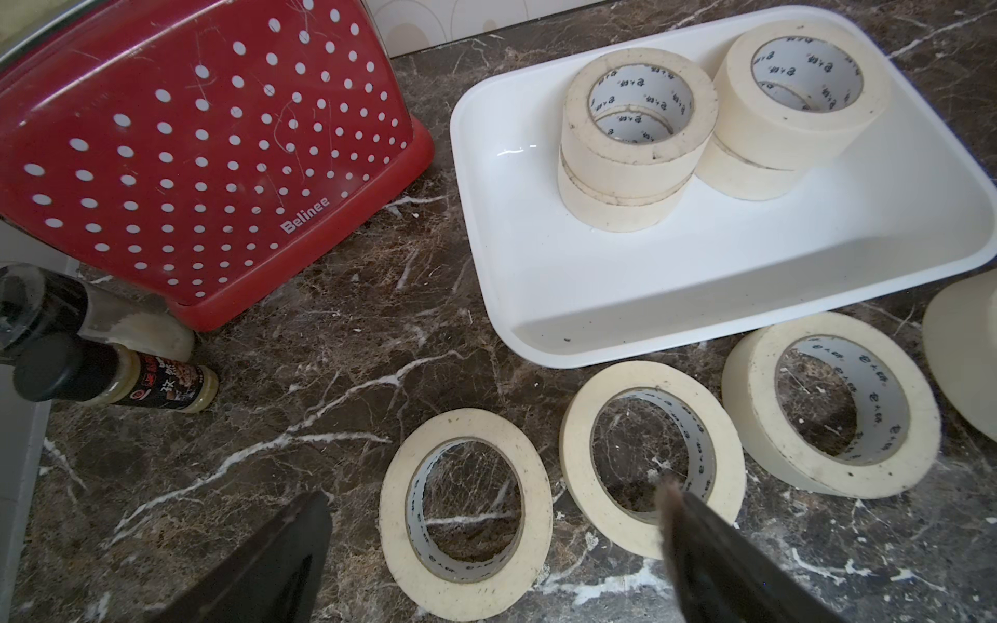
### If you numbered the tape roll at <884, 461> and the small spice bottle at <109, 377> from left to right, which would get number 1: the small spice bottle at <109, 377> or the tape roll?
the small spice bottle

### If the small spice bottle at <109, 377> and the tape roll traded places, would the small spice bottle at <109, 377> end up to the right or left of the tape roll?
right

